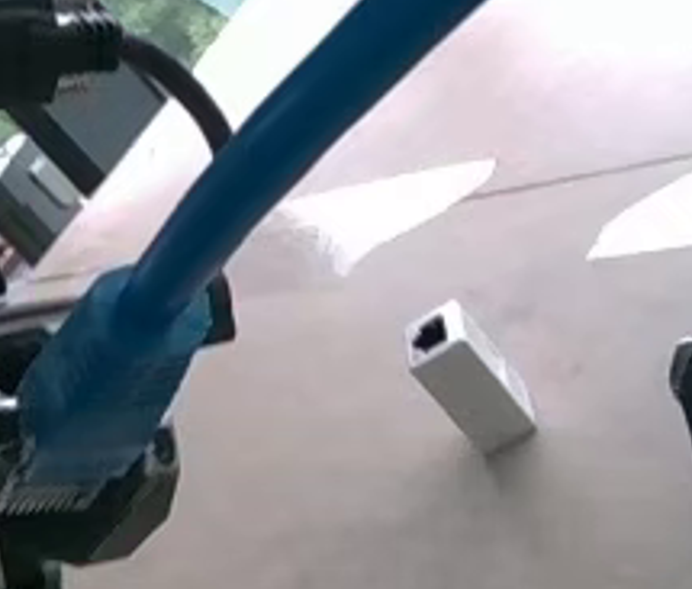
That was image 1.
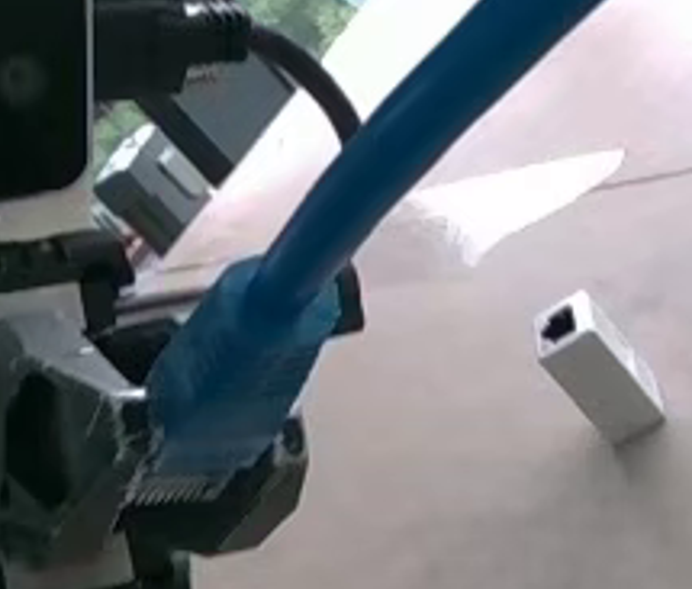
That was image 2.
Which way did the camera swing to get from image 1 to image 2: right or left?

Left.

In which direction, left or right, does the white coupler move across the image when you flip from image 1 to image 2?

Right.

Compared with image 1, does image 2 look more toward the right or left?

Left.

